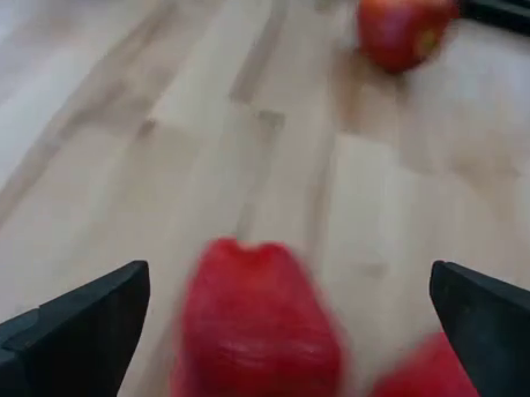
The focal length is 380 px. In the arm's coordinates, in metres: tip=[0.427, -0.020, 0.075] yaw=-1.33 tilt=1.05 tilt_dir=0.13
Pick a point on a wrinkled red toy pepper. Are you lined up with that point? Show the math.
Wrinkled red toy pepper: at (259, 353)
Going straight down, the gripper lands at: (278, 306)
Error right in the image ≈ -0.007 m
Error up in the image ≈ -0.015 m
Image right, in the arm's axes = (cos(yaw), sin(yaw)) = (cos(-1.33), sin(-1.33)) = (0.238, -0.971)
Image up, in the arm's axes = (-sin(yaw), cos(yaw)) = (0.971, 0.238)
Move = error right * image right + error up * image up = -0.007 * (0.238, -0.971) + (-0.015) * (0.971, 0.238) = (-0.016, 0.003) m
New position = tip + move = (0.427, -0.020) + (-0.016, 0.003) = (0.411, -0.017) m
Length of the move = sqrt((-0.016)^2 + 0.003^2) = 0.016 m
Lined up (within 0.02 m)? 0.016 < 0.02, so yes
